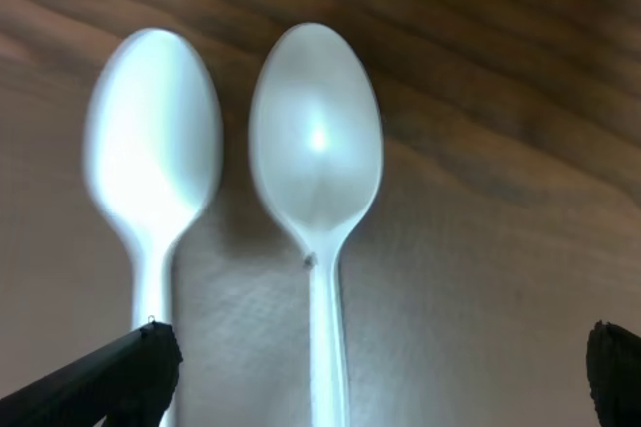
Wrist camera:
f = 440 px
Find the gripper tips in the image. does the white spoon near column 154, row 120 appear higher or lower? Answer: higher
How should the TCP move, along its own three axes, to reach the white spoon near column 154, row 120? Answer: left 2.5 inches, up 1.4 inches, forward 2.0 inches
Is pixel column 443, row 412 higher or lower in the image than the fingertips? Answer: lower
